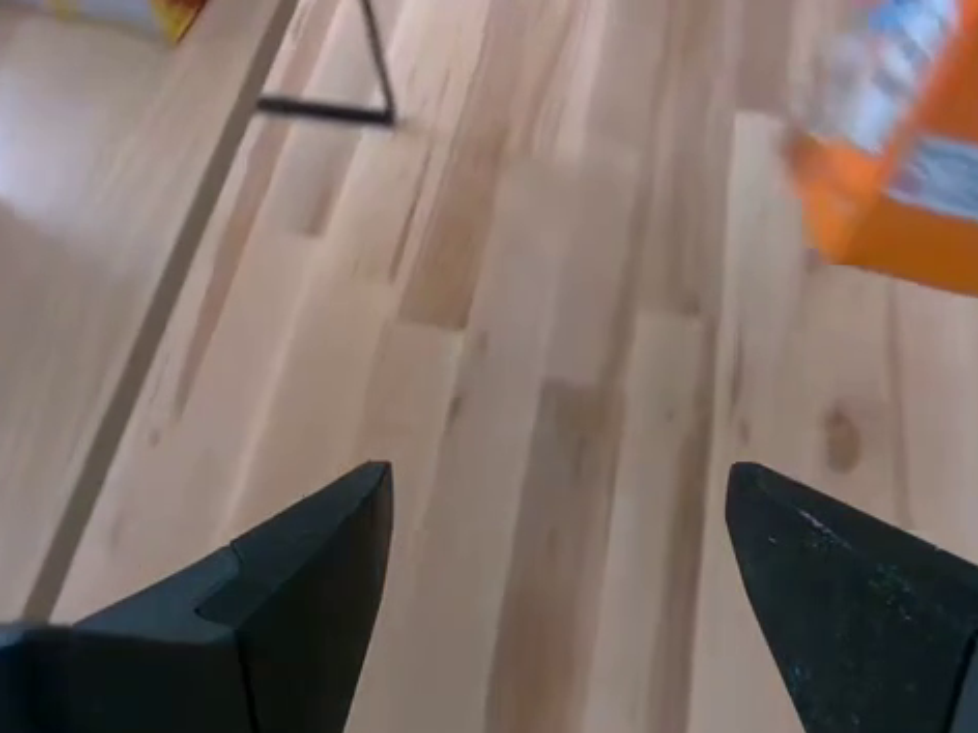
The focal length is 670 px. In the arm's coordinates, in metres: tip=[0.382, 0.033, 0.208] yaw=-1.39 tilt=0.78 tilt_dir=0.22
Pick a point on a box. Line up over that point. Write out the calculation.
Box: pixel (962, 127)
Spot straight below the gripper: (550, 617)
Offset right in the image ≈ 0.079 m
Offset up in the image ≈ 0.071 m
Image right, in the arm's axes = (cos(yaw), sin(yaw)) = (cos(-1.39), sin(-1.39)) = (0.180, -0.984)
Image up, in the arm's axes = (-sin(yaw), cos(yaw)) = (0.984, 0.180)
Move = offset right · image right + offset up · image up = 0.079 · (0.180, -0.984) + 0.071 · (0.984, 0.180) = (0.084, -0.065) m
New position = tip + move = (0.382, 0.033) + (0.084, -0.065) = (0.466, -0.032) m
Distance to move = √(0.084² + (-0.065)²) = 0.106 m
Lined up before the move (within 0.02 m)? 0.106 ≥ 0.02, so no
